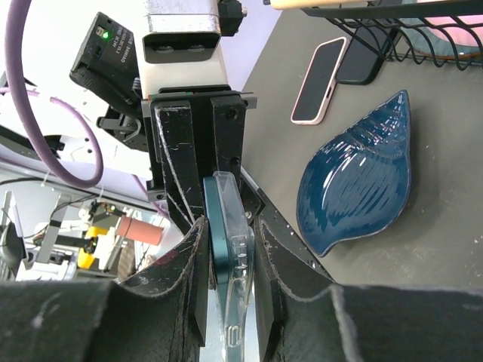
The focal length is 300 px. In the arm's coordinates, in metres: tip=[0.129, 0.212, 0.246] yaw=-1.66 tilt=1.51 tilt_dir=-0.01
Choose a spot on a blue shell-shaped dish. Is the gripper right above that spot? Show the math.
Blue shell-shaped dish: at (356, 180)
Spot straight below the gripper: (233, 223)
Error right in the image ≈ -0.048 m (measured in the arm's xy plane; from this camera angle, the point appears right of the landing spot)
Error up in the image ≈ 0.140 m
Image right, in the arm's axes = (cos(yaw), sin(yaw)) = (cos(-1.66), sin(-1.66)) = (-0.089, -0.996)
Image up, in the arm's axes = (-sin(yaw), cos(yaw)) = (0.996, -0.089)
Move = error right × image right + error up × image up = -0.048 × (-0.089, -0.996) + 0.140 × (0.996, -0.089) = (0.144, 0.035) m
Goal = tip + move = (0.129, 0.212) + (0.144, 0.035) = (0.273, 0.247) m
Distance to move = √(0.144² + 0.035²) = 0.148 m
Lined up (within 0.02 m)? 0.148 ≥ 0.02, so no
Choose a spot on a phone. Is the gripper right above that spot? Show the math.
Phone: at (319, 83)
Spot straight below the gripper: (233, 223)
Error right in the image ≈ -0.067 m (measured in the arm's xy plane; from this camera angle, the point appears right of the landing spot)
Error up in the image ≈ 0.352 m
Image right, in the arm's axes = (cos(yaw), sin(yaw)) = (cos(-1.66), sin(-1.66)) = (-0.089, -0.996)
Image up, in the arm's axes = (-sin(yaw), cos(yaw)) = (0.996, -0.089)
Move = error right × image right + error up × image up = -0.067 × (-0.089, -0.996) + 0.352 × (0.996, -0.089) = (0.357, 0.035) m
Goal = tip + move = (0.129, 0.212) + (0.357, 0.035) = (0.486, 0.247) m
Distance to move = √(0.357² + 0.035²) = 0.359 m
Lined up (within 0.02 m)? 0.359 ≥ 0.02, so no
